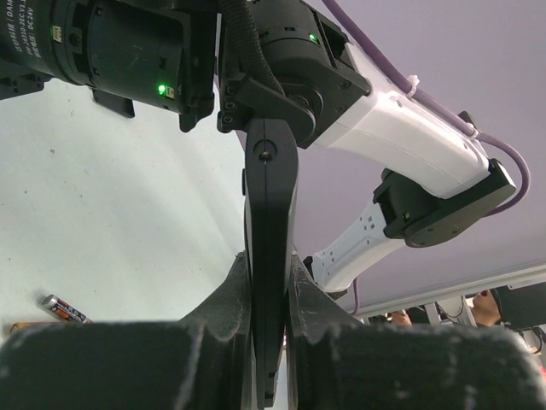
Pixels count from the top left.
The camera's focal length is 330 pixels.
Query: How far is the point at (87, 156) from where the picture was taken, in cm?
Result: 34.0 cm.
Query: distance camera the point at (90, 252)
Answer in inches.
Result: 12.1 in.
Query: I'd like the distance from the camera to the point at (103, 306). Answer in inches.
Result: 11.9 in.
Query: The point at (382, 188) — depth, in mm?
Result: 396 mm.
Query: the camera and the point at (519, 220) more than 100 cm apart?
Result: No.
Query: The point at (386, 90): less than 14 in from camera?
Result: Yes.
